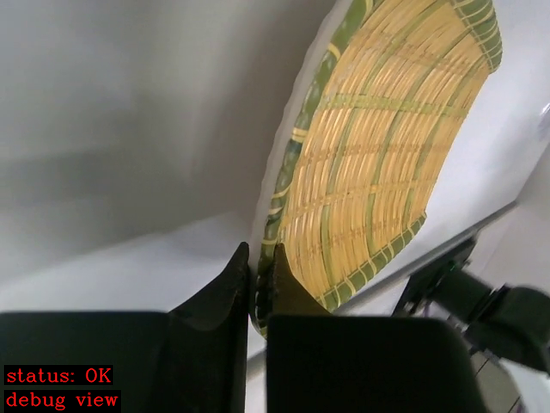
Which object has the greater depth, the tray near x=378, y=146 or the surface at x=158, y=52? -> The tray near x=378, y=146.
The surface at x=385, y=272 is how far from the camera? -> 355mm.
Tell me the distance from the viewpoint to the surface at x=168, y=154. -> 128mm.
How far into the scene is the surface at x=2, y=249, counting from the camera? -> 107mm.
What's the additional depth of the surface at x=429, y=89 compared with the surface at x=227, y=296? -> 113mm.
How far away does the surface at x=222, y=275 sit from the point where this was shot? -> 103mm.
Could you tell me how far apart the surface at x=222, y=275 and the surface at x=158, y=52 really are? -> 74mm.
